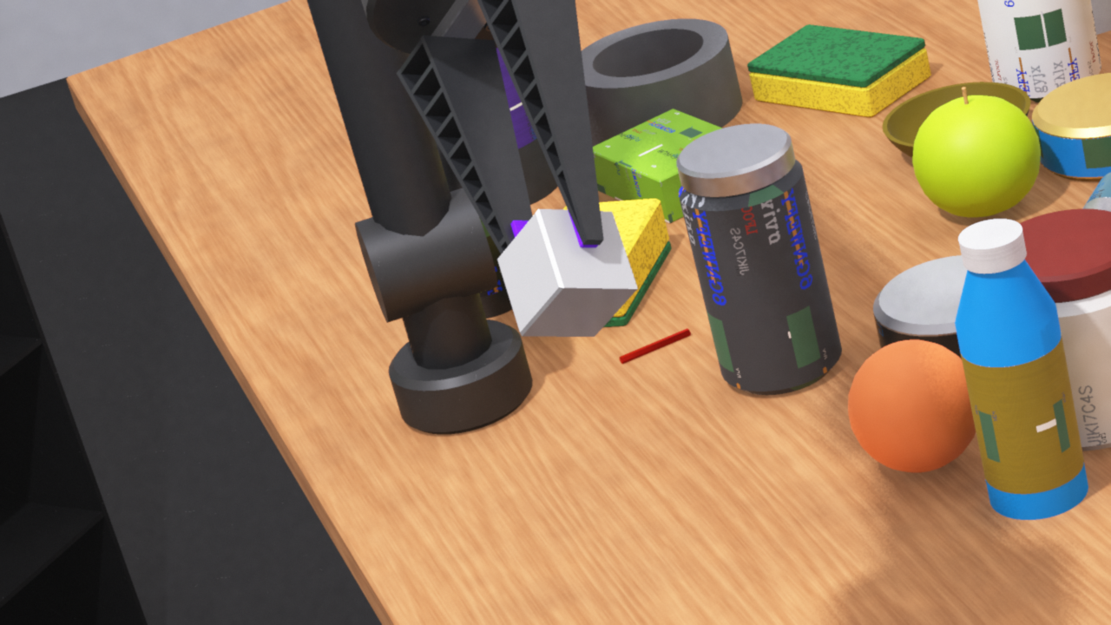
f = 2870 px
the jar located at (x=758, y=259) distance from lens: 1.51 m
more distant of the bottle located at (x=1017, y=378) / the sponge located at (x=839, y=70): the sponge
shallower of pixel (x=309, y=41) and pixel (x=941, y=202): pixel (x=941, y=202)
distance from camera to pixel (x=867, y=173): 1.78 m
